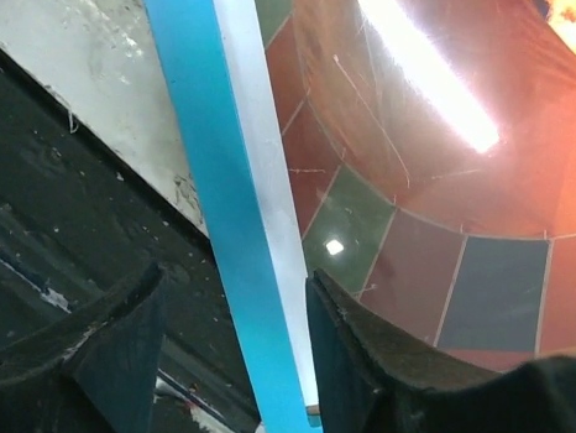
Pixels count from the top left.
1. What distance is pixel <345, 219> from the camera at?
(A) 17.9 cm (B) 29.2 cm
A
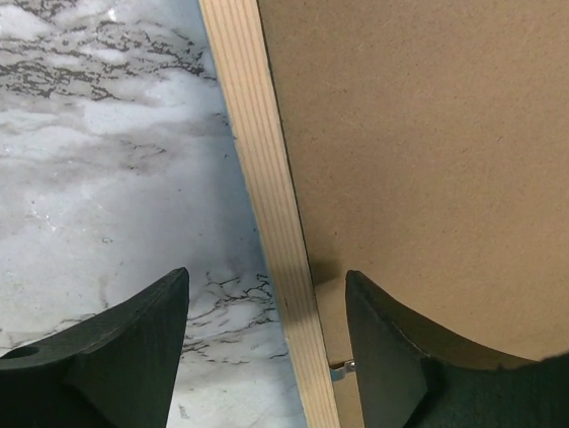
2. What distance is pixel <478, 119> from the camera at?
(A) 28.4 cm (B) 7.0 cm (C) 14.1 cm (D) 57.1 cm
C
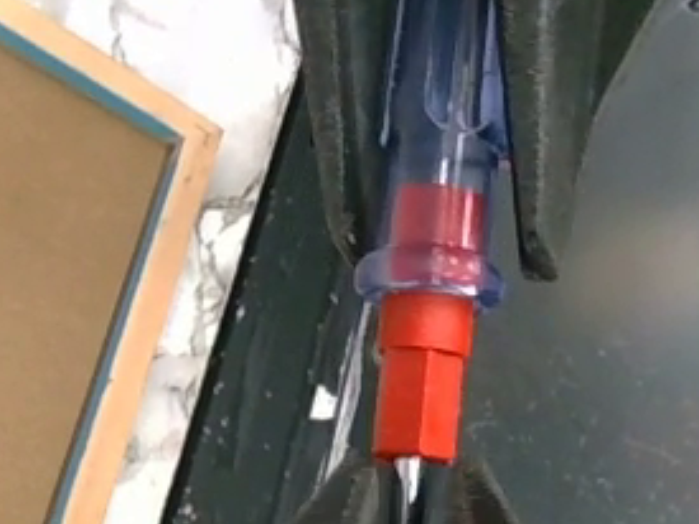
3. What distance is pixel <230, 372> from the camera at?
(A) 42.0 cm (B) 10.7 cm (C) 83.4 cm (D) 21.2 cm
A
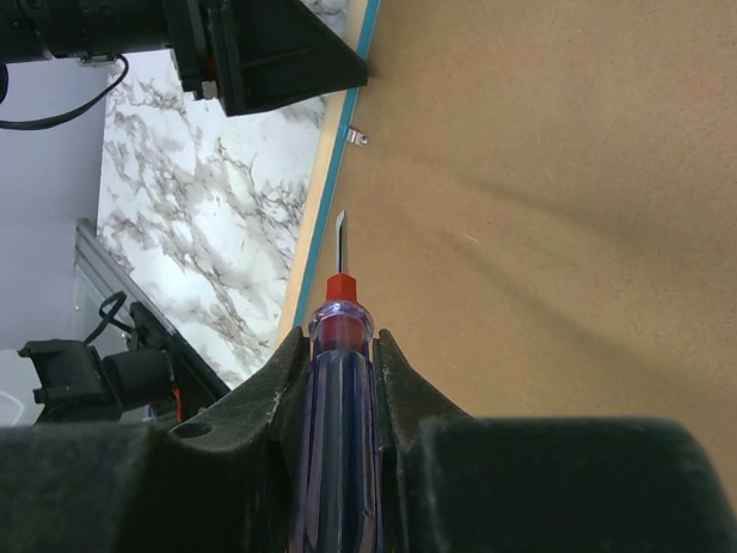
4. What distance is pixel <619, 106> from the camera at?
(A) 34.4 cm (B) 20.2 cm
B
